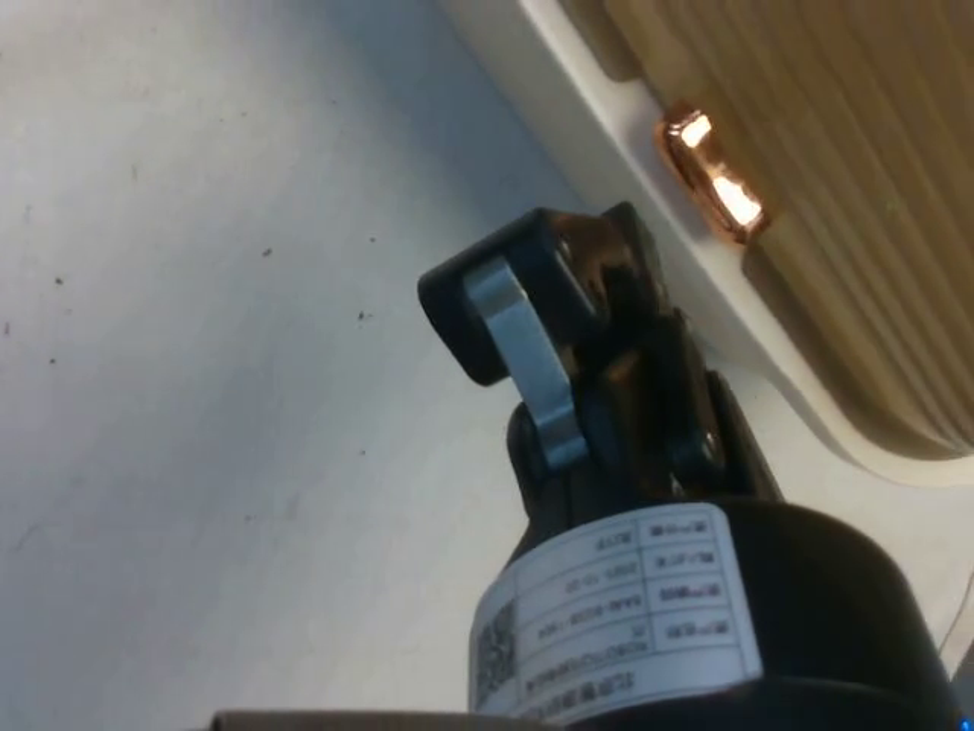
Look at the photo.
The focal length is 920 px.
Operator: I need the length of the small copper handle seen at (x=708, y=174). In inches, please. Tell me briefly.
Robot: Estimated 1.6 inches.
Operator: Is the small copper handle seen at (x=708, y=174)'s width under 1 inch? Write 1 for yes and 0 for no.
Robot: 1
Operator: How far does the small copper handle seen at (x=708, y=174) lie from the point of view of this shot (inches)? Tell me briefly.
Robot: Estimated at 9.5 inches.
